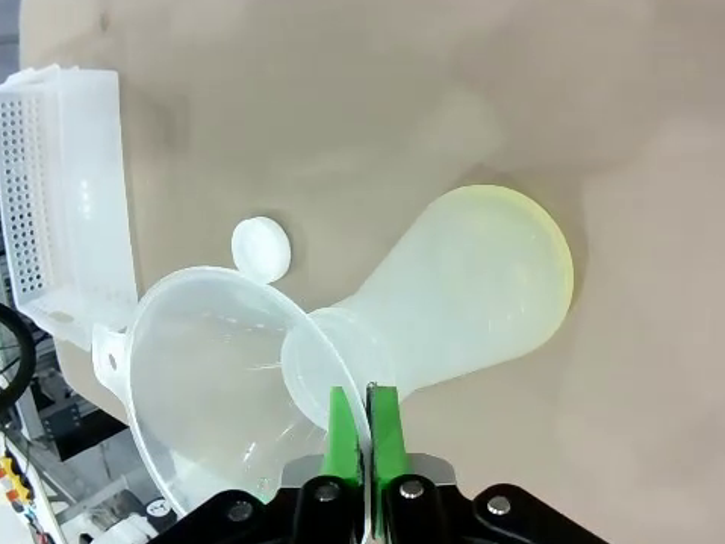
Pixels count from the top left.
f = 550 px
What's the camera's distance to the spot at <588, 218> in inches?
11.4 inches
From the camera's point of view, which is nearer: the spot at <241, 441> or the spot at <650, 61>?
the spot at <241, 441>
Which one is more in the foreground, the spot at <256, 420> or the spot at <693, 394>?
the spot at <256, 420>
